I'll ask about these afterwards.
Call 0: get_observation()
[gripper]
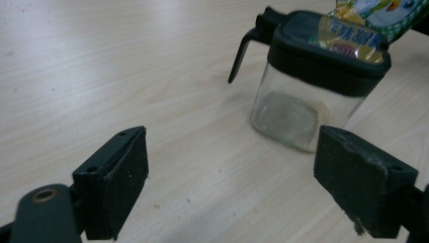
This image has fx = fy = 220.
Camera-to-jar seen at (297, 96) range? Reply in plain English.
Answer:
The depth of the jar seen at (297, 96) is 6.6 in.
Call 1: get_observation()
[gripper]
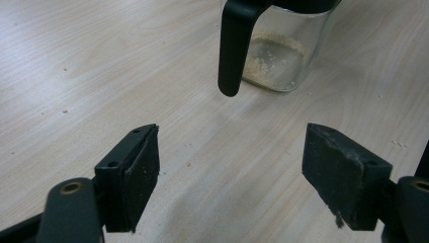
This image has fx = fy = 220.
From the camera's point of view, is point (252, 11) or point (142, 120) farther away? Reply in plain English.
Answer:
Of the two, point (142, 120) and point (252, 11), the farther is point (142, 120).
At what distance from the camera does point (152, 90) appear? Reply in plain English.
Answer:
The distance between the lens and point (152, 90) is 7.0 in.
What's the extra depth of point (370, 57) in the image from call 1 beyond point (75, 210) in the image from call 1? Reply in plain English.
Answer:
Point (370, 57) in the image from call 1 sits deeper in the scene than point (75, 210) in the image from call 1, by 5.8 in.
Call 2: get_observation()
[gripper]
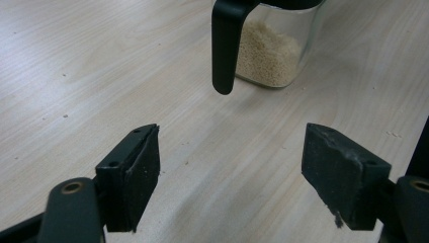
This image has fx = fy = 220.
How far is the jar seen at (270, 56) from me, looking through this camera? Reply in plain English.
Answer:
From the viewpoint of this photo, the jar seen at (270, 56) is 6.1 in away.
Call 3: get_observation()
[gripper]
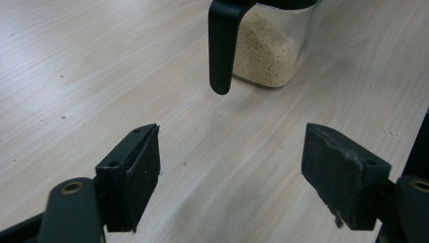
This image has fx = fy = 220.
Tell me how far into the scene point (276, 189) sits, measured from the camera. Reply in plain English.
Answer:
Seen from the camera, point (276, 189) lies at a depth of 5.1 in.
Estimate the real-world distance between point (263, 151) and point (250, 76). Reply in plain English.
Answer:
The distance separating point (263, 151) and point (250, 76) is roughly 2.5 in.
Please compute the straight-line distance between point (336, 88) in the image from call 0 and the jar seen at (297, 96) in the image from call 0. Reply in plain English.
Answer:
The Euclidean distance from point (336, 88) in the image from call 0 to the jar seen at (297, 96) in the image from call 0 measures 1.1 in.
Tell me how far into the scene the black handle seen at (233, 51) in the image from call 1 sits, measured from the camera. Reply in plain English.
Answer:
The range from the camera to the black handle seen at (233, 51) in the image from call 1 is 4.9 in.
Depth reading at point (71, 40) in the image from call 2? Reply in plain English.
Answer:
Point (71, 40) in the image from call 2 appears at a camera distance of 9.2 in.
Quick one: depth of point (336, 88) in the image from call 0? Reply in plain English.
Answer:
From the lens, point (336, 88) in the image from call 0 is about 5.8 in away.
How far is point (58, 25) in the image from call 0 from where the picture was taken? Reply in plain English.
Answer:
Measured from the camera, point (58, 25) in the image from call 0 is 11.6 in away.
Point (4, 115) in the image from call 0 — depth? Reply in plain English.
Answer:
The camera's distance to point (4, 115) in the image from call 0 comes out to 7.2 in.
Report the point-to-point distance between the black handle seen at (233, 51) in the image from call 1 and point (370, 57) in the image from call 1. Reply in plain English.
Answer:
Between the black handle seen at (233, 51) in the image from call 1 and point (370, 57) in the image from call 1, the distance is 6.1 in.
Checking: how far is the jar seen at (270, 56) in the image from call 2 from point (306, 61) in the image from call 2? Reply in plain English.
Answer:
Going straight from the jar seen at (270, 56) in the image from call 2 to point (306, 61) in the image from call 2 covers 2.4 in.
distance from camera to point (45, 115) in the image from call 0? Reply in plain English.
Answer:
The camera sees point (45, 115) in the image from call 0 at a depth of 7.3 in.
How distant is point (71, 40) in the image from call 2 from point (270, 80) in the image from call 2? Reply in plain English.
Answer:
A string stretched from point (270, 80) in the image from call 2 to point (71, 40) in the image from call 2 would measure 8.4 in.
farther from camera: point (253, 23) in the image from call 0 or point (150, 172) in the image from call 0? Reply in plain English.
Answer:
Between point (150, 172) in the image from call 0 and point (253, 23) in the image from call 0, the one that lies farther from the camera is point (253, 23) in the image from call 0.
